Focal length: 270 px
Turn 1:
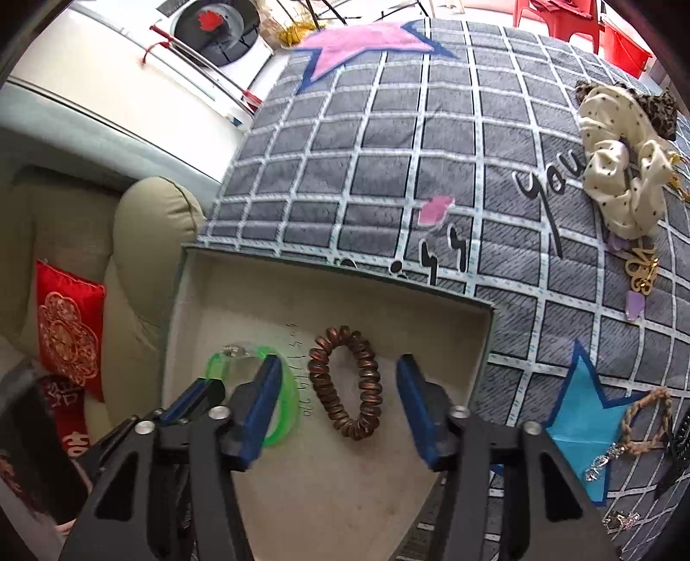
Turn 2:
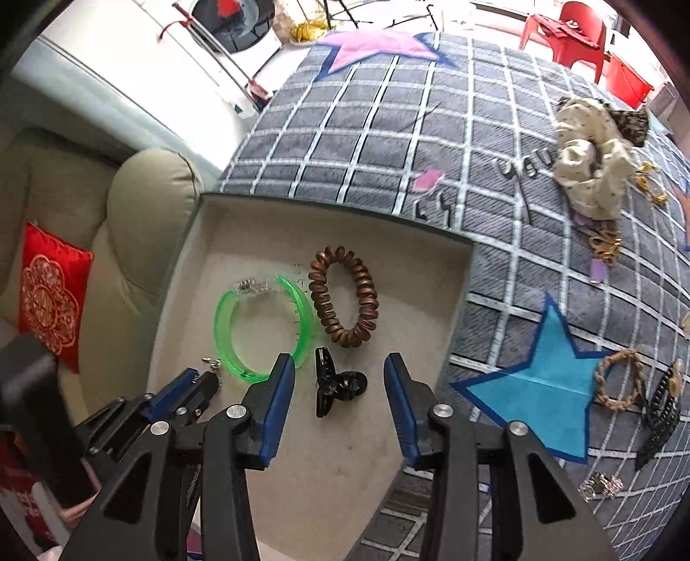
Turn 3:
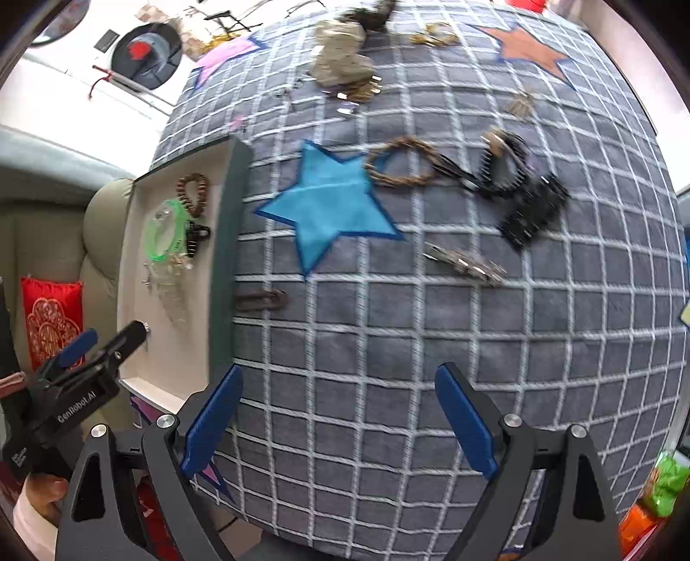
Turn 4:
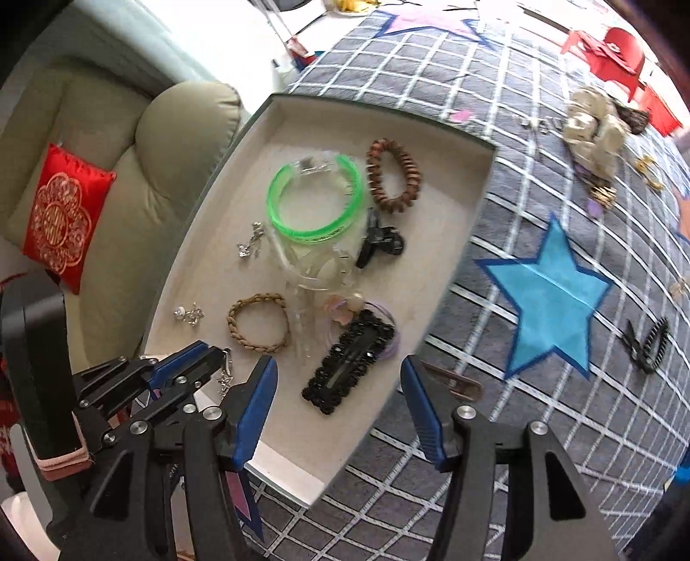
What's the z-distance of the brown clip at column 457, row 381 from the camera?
Approx. 16.5 cm.

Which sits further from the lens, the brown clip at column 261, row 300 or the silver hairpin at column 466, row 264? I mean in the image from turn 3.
The brown clip.

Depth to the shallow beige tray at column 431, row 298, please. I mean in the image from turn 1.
Approx. 11.7 cm.

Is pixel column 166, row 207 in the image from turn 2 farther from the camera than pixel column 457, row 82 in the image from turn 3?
Yes.

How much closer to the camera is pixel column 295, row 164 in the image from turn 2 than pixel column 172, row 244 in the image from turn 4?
24.7 cm.

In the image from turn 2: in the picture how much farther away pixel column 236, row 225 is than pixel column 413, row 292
Approx. 4.9 cm.

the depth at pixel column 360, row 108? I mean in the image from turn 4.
Approx. 17.7 cm.

